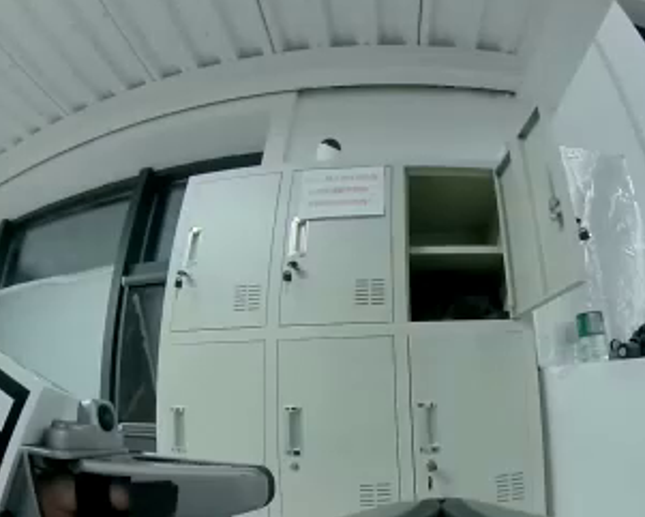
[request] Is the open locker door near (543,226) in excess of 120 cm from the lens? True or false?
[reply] false
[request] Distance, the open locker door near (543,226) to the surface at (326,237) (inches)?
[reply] 19 in
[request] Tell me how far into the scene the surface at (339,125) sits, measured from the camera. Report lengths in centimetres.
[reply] 162 cm
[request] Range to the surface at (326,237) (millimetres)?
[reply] 821 mm
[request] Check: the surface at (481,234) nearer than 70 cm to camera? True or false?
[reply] false
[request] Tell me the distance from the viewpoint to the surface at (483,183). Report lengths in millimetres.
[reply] 844 mm
